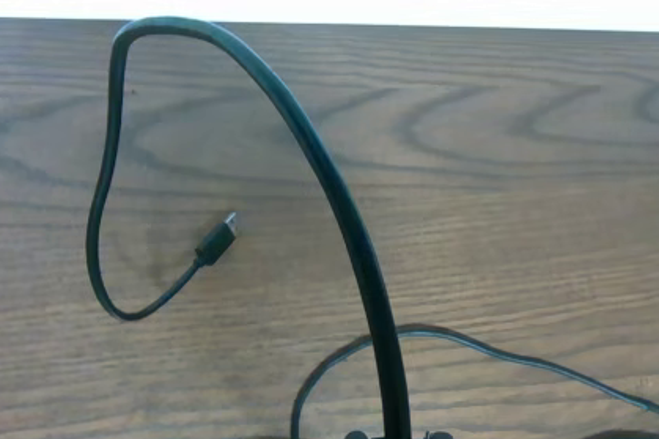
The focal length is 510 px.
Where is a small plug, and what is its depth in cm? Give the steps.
Location: (220, 235)
Endpoints: (197, 261), (235, 224)
Apparent span = √((235 − 197)² + (261 − 224)²) = 53 px
Physical span ≈ 3.6 cm
Depth = focal length × physical span / apparent span = 510 × 3.6 / 53 = 34.6 cm
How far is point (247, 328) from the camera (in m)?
0.330
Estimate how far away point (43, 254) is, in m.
0.311
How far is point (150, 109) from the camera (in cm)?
35.7
